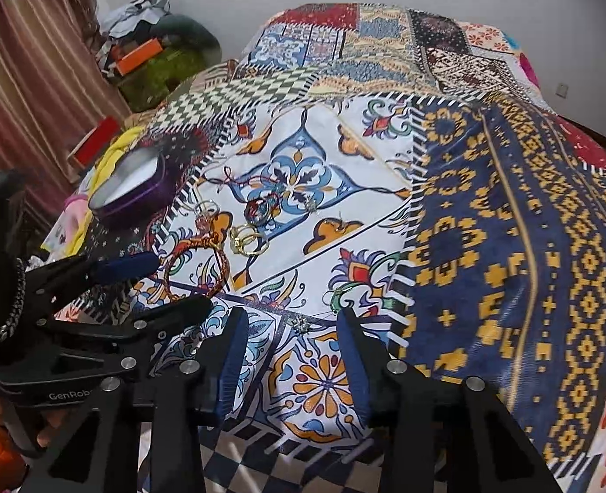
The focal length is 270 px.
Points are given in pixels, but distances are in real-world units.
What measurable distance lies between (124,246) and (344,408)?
22.2cm

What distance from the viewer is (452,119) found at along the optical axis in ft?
0.615

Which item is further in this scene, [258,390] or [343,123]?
[343,123]

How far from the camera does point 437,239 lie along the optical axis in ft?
0.398

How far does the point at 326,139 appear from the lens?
0.218 m

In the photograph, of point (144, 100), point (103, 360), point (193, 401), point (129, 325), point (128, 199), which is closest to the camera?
point (193, 401)

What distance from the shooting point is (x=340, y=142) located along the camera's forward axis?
0.703 feet

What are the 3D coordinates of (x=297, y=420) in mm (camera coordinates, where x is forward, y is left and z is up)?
(108, 1, -82)

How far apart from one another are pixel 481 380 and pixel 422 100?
9.19 inches

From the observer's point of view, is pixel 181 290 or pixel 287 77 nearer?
pixel 181 290

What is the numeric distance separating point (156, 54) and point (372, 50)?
4.388 feet

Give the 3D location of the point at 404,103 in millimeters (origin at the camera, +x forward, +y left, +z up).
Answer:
(208, -94, 129)

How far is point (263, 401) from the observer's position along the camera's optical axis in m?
0.116

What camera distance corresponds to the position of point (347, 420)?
0.336ft

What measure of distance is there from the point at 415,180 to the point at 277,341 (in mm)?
152

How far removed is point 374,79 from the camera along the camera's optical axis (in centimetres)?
26.5

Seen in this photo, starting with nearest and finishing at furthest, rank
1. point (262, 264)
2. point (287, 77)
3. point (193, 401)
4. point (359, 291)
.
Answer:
point (193, 401), point (359, 291), point (262, 264), point (287, 77)

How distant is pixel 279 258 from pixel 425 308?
9.7cm

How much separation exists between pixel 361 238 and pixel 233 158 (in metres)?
0.150

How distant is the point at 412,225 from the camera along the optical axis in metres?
0.155

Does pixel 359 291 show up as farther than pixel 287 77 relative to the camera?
No

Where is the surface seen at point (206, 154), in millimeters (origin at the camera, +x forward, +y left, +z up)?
(263, 102, 98)

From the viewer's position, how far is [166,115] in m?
0.338
